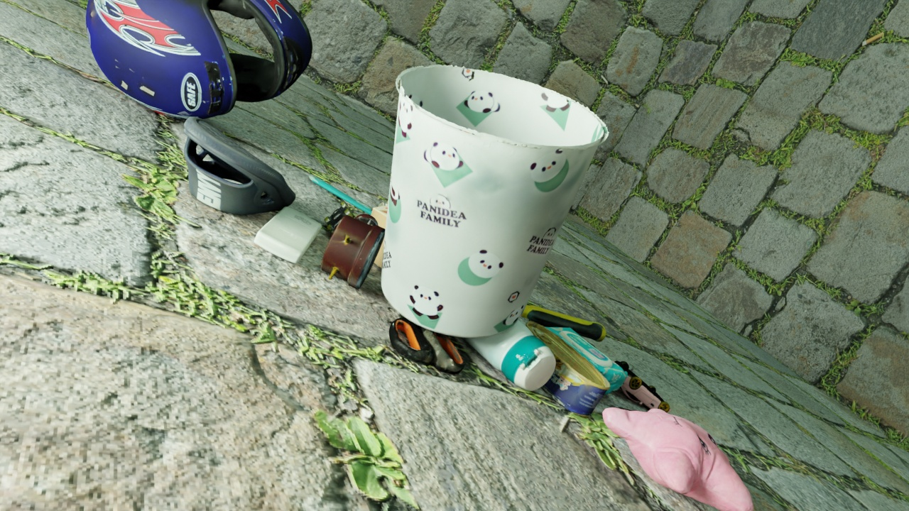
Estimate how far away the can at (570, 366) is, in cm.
86.1
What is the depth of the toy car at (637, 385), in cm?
100.4
